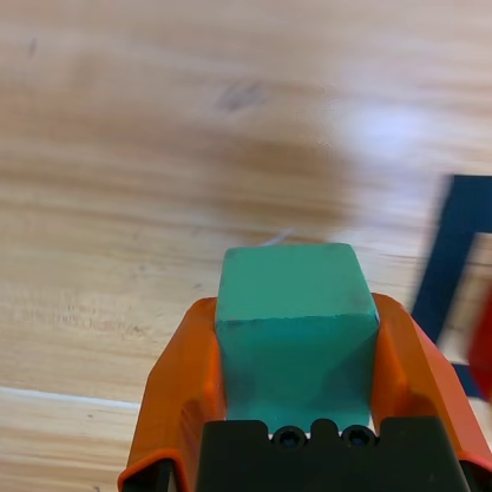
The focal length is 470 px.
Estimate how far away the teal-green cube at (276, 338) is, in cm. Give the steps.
Physical size ≈ 4.0 cm
Edges: (219, 340), (375, 335)
Size in the image = √((375 - 219)² + (340 - 335)²) = 156 px
Distance from the camera = focal length × physical size / size in the image = 470 × 4.0 / 156 = 12.1 cm
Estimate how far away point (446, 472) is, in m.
0.071
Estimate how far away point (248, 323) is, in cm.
11.7
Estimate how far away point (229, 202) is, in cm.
17.6
